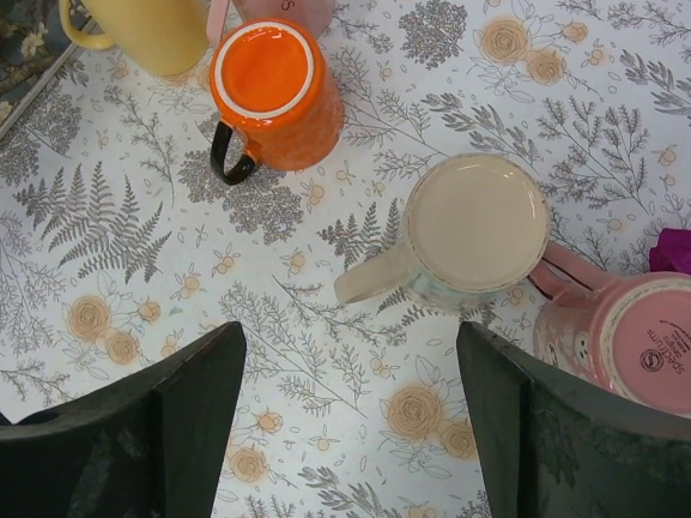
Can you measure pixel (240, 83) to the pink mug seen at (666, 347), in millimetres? Around 308 mm.
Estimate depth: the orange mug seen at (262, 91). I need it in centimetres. Around 32 cm.
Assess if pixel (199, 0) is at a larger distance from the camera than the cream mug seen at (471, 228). Yes.
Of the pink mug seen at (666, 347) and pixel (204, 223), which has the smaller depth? The pink mug seen at (666, 347).
